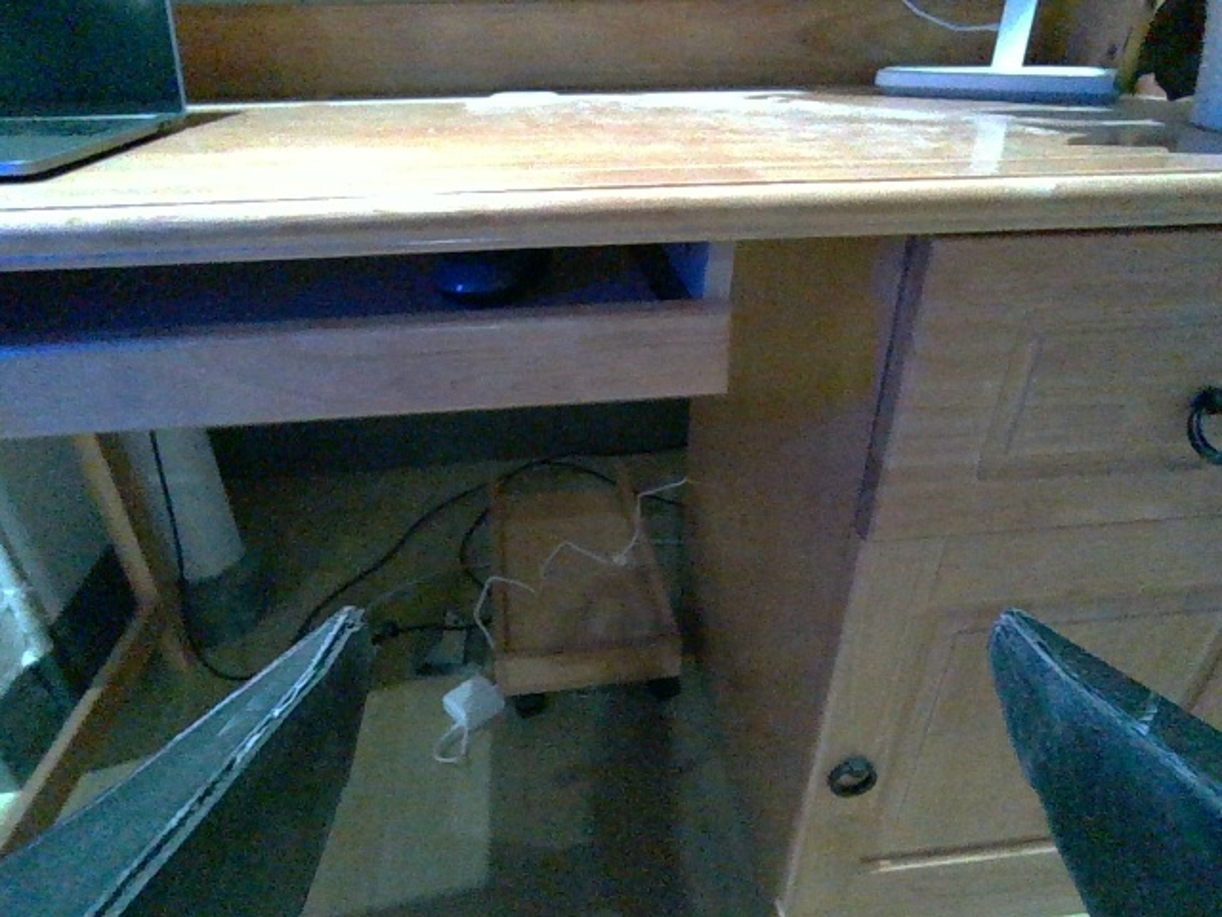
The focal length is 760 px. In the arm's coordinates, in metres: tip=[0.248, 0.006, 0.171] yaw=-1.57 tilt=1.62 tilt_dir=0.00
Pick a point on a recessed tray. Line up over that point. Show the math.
Recessed tray: at (363, 365)
Where the gripper would land: (671, 638)
Error right in the picture ≈ -0.130 m
Error up in the picture ≈ 0.269 m
Picture right, in the arm's axes = (cos(yaw), sin(yaw)) = (cos(-1.57), sin(-1.57)) = (0.001, -1.000)
Picture up, in the arm's axes = (-sin(yaw), cos(yaw)) = (1.000, 0.001)
Move = error right * picture right + error up * picture up = -0.130 * (0.001, -1.000) + 0.269 * (1.000, 0.001) = (0.269, 0.130) m
Goal = tip + move = (0.248, 0.006) + (0.269, 0.130) = (0.517, 0.136) m
Length of the move = sqrt(0.269^2 + 0.130^2) = 0.299 m
Lined up before the move (within 0.02 m)? 0.299 >= 0.02, so no
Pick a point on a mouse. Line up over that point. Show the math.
Mouse: at (480, 279)
Where the gripper would land: (671, 638)
Error right in the picture ≈ -0.074 m
Error up in the picture ≈ 0.290 m
Picture right, in the arm's axes = (cos(yaw), sin(yaw)) = (cos(-1.57), sin(-1.57)) = (0.001, -1.000)
Picture up, in the arm's axes = (-sin(yaw), cos(yaw)) = (1.000, 0.001)
Move = error right * picture right + error up * picture up = -0.074 * (0.001, -1.000) + 0.290 * (1.000, 0.001) = (0.290, 0.074) m
Goal = tip + move = (0.248, 0.006) + (0.290, 0.074) = (0.538, 0.080) m
Length of the move = sqrt(0.290^2 + 0.074^2) = 0.299 m
Lined up before the move (within 0.02 m)? 0.299 >= 0.02, so no
